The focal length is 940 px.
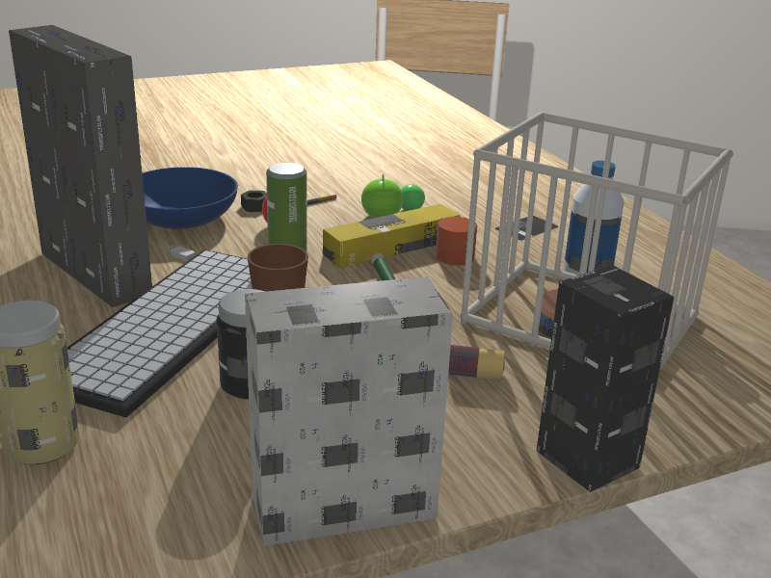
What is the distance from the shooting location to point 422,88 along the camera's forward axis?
82.48 inches

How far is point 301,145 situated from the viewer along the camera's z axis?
5.640ft

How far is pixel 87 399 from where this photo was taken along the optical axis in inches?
37.91

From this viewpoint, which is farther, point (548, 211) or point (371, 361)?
point (548, 211)

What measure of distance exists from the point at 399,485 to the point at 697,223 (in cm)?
47.5

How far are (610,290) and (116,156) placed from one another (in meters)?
0.592

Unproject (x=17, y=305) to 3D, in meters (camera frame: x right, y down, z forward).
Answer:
(-0.337, 0.015, 0.860)

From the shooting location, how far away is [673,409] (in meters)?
1.002

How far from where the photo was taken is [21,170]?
5.112 ft

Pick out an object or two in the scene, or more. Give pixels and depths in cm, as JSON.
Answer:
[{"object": "cylinder", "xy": [453, 240], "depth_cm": 127.9}, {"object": "jar", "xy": [35, 384], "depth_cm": 84.0}]

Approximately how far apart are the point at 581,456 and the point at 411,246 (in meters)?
0.525

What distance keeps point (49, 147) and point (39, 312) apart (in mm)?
376

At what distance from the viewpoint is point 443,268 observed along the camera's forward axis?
1288 millimetres

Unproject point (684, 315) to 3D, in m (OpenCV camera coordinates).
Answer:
(0.364, 0.032, 1.140)

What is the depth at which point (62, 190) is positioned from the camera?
1.165 meters

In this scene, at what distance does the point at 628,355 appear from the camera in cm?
81.9

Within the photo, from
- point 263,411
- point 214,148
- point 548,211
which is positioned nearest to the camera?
point 263,411

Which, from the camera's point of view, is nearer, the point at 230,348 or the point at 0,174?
the point at 230,348
